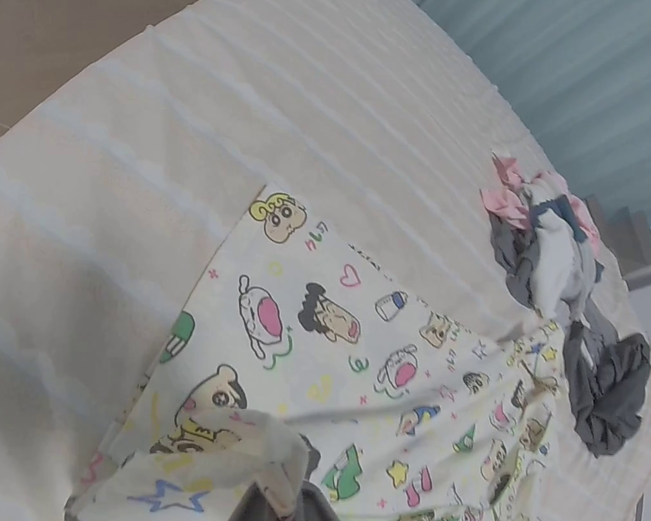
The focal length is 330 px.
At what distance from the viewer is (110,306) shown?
17.9 centimetres

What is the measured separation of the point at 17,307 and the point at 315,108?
14.04 inches

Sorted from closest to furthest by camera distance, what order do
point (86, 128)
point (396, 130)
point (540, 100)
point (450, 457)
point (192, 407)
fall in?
1. point (192, 407)
2. point (86, 128)
3. point (450, 457)
4. point (396, 130)
5. point (540, 100)

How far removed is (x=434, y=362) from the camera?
330 millimetres

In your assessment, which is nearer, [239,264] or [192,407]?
[192,407]

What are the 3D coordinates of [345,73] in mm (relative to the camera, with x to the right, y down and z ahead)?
(33, -274, 469)

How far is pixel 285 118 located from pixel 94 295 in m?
0.262

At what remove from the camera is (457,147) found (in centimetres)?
59.8

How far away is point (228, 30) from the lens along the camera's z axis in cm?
36.5

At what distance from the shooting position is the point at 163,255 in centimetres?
21.4

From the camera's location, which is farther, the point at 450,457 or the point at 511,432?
the point at 511,432

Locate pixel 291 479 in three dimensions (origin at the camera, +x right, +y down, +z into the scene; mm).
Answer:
(-7, 55, 73)

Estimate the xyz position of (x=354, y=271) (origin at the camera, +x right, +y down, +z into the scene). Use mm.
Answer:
(26, 9, 308)

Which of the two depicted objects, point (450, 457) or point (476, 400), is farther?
point (476, 400)

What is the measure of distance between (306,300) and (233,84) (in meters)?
0.238

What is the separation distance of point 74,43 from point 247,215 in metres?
0.974

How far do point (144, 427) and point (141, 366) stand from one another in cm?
3.7

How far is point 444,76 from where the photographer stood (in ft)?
2.454

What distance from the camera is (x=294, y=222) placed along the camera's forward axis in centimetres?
28.8

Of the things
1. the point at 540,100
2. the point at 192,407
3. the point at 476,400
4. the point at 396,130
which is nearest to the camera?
the point at 192,407

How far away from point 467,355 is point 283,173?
280 millimetres

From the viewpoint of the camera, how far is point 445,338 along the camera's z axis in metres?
0.353

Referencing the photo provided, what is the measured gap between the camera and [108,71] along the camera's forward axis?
250 mm
